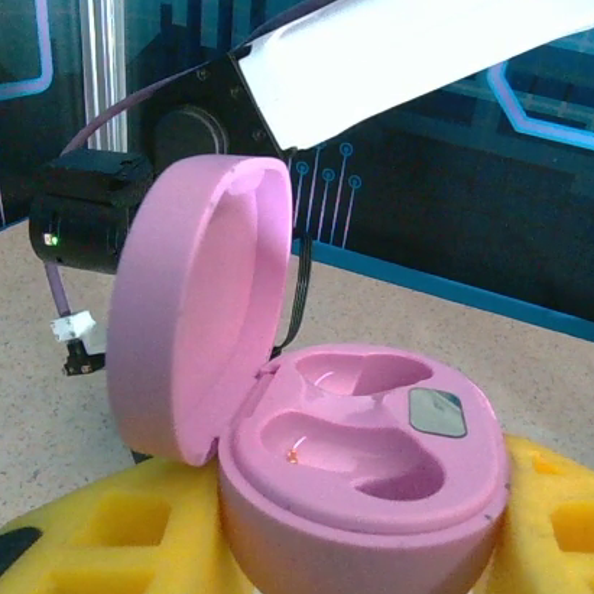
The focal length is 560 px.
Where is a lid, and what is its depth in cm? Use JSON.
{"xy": [192, 250], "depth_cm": 5.7}
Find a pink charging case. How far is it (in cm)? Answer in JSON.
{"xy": [360, 453], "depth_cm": 7.7}
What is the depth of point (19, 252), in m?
0.621
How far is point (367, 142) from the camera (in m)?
0.697
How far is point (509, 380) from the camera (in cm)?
55.9
